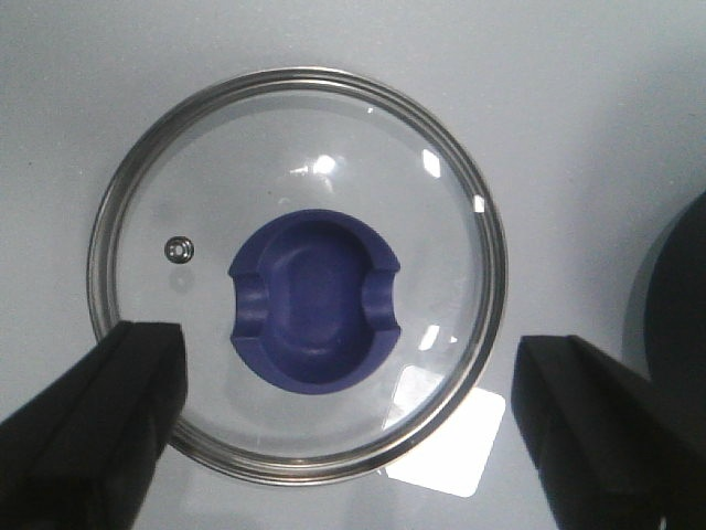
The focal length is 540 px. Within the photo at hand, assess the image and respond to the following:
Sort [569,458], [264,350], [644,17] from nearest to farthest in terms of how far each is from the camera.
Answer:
[569,458], [264,350], [644,17]

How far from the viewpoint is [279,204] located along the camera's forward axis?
0.762ft

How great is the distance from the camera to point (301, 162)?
0.23 m

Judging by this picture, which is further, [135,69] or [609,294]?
[609,294]

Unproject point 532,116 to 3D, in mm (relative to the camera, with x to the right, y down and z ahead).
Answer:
(81, -56, 248)

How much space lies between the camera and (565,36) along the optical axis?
0.25 meters

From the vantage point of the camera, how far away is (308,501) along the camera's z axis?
0.24 metres

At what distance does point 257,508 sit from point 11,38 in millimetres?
218

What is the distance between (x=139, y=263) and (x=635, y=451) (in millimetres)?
198

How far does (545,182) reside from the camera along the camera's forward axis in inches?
9.86

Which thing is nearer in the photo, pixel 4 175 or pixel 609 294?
pixel 4 175

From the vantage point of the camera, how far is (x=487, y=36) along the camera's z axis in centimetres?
24.3

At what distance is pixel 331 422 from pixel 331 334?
0.07m

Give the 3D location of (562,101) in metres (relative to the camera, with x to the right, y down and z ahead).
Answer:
(0.095, -0.064, 0.250)

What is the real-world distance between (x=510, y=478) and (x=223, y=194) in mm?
185

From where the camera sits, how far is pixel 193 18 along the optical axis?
224 mm

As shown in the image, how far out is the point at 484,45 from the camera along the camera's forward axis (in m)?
0.24

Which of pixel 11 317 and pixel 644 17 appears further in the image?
pixel 644 17

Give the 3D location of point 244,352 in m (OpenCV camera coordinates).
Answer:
(-0.036, 0.036, 0.176)

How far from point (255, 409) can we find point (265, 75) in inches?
5.60

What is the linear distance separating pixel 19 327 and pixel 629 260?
26.9 cm

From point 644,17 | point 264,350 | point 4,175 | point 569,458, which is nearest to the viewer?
point 569,458

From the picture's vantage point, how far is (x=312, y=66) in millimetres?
226
